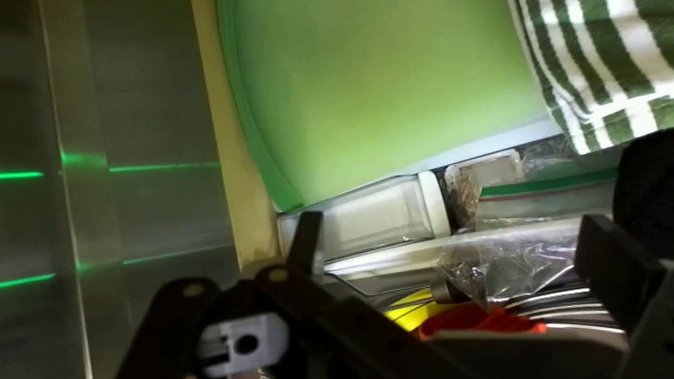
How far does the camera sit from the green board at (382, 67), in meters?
0.397
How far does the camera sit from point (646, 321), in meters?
0.090
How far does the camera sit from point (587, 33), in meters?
0.230
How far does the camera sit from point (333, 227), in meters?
0.474
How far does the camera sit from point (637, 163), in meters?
0.266
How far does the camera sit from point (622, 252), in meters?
0.129
